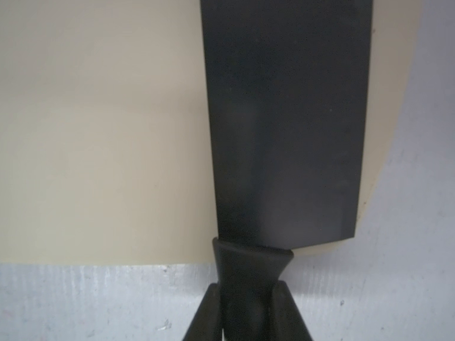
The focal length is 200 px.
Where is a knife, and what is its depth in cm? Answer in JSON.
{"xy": [284, 112], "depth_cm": 8.8}
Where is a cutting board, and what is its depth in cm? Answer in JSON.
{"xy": [55, 128], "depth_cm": 8.4}
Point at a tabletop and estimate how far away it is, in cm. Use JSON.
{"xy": [55, 304], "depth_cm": 9.9}
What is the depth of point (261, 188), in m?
0.092
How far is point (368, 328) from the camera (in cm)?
10.9
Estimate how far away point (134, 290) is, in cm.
10.0
